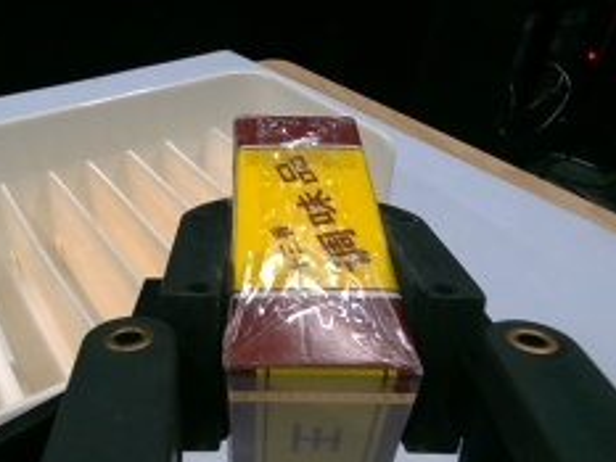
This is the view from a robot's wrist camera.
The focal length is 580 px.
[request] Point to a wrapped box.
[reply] [313, 260]
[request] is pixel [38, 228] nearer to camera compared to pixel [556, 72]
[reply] Yes.
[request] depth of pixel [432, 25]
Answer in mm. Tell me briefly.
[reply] Pixel [432, 25] sits about 1372 mm away.
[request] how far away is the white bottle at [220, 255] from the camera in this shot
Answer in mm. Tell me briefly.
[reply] I can't see the white bottle here.
